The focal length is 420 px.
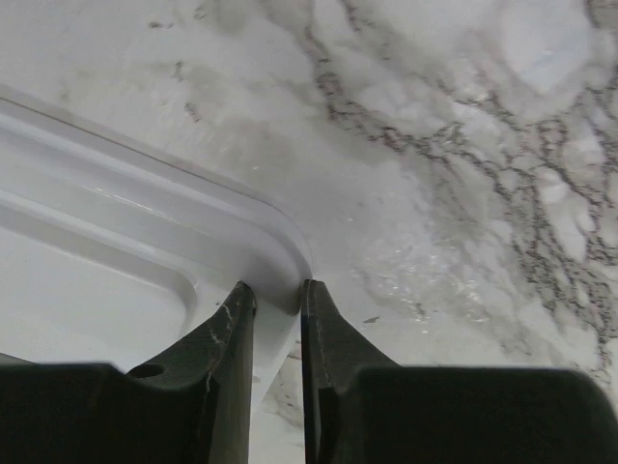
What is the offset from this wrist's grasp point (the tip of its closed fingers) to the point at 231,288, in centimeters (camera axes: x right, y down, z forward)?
(-2.0, 0.1, 1.1)

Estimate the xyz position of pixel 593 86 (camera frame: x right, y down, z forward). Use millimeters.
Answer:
(85, -43, 125)

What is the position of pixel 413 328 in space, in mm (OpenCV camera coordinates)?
(42, 39, 169)

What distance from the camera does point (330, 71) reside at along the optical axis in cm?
12.5

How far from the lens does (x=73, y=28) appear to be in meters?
0.121

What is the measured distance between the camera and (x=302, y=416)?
0.644 feet

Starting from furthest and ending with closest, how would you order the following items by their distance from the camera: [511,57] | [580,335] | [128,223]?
[580,335] → [128,223] → [511,57]

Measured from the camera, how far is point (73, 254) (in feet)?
0.508

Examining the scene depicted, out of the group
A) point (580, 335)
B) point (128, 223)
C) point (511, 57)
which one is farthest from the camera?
point (580, 335)

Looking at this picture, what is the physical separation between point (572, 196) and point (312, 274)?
0.306 ft

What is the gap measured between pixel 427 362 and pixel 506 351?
1.28 inches

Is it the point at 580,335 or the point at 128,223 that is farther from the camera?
the point at 580,335

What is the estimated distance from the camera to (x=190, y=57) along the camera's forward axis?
12.4 centimetres

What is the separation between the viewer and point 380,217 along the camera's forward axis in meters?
0.147

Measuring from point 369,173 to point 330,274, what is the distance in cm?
4.2

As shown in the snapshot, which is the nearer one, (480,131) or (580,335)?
(480,131)

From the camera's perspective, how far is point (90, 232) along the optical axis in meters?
0.151

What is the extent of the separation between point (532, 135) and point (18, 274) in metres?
0.191

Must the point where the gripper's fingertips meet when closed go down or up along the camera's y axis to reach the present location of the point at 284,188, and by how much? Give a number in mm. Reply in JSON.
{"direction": "up", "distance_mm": 35}

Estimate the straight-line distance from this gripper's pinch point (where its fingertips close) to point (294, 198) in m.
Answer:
0.033

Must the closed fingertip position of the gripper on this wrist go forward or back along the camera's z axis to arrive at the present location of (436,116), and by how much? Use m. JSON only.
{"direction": "back", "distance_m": 0.019}

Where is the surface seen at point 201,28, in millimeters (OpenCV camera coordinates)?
(-31, -59, 120)

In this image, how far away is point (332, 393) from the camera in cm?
4.5

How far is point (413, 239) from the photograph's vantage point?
5.92 inches

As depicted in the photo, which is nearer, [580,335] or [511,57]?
[511,57]

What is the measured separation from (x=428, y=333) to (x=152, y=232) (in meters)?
0.115

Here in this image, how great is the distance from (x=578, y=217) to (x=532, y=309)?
4.0 cm
